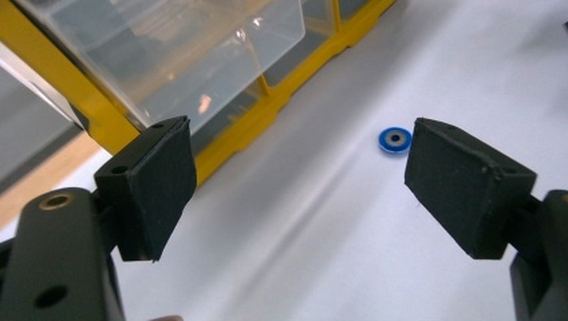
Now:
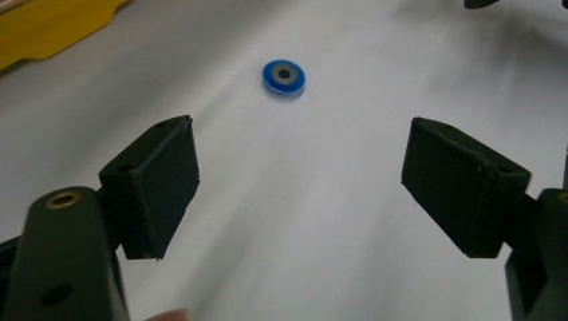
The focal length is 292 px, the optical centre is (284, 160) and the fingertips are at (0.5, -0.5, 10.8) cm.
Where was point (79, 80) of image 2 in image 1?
[261, 160]
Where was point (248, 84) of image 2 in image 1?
[368, 149]
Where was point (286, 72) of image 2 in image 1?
[396, 136]
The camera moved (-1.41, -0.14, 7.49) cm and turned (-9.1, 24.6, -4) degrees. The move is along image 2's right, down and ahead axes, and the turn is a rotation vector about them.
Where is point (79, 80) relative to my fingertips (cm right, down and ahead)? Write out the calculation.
Match in image 1: (261, 160)
Lens distortion: small
With the camera's turn undone = (261, 160) rotated by (9.1, -24.6, 4) degrees = (122, 102)
Shift in x = 122 − 79 = 43 px
Pixels from centre = 122 − 284 = -162 px
Depth = (focal length × move right − pixels from centre × move ahead) / shift = (292 × (-1.41) − (-162) × 7.49) / 43 = (-411.72 − (-1213.38)) / 43 = 801.66 / 43 = 18.6 cm
Right of the camera ≈ -13.2 cm
Down from the camera ≈ -5.2 cm
Offset = (right, down, depth) − fingertips = (-13.2, -5.2, 18.6) − (0.5, -0.5, 10.8) = (-13.7, -4.7, 7.8) cm
Would closing now pinch that exact spot? no
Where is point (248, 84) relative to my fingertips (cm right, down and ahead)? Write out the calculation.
Match in image 1: (368, 149)
Lens distortion: small
With the camera's turn undone = (368, 149) rotated by (9.1, -24.6, 4) degrees = (242, 104)
Shift in y = 104 − 84 = 20 px
Pixels from centre = 104 − 160 = -56 px
Depth = (focal length × move down − pixels from centre × move ahead) / shift = (292 × (-0.14) − (-56) × 7.49) / 20 = (-40.88 − (-419.44)) / 20 = 378.56 / 20 = 18.9 cm
Right of the camera = (x − centre x) × depth / focal length = (248 − 284) × 18.9 / 292 = -2.3 cm
Down from the camera = (y − centre y) × depth / focal length = (84 − 160) × 18.9 / 292 = -4.9 cm
Offset = (right, down, depth) − fingertips = (-2.3, -4.9, 18.9) − (0.5, -0.5, 10.8) = (-2.8, -4.4, 8.1) cm
Would closing now pinch that exact spot? no
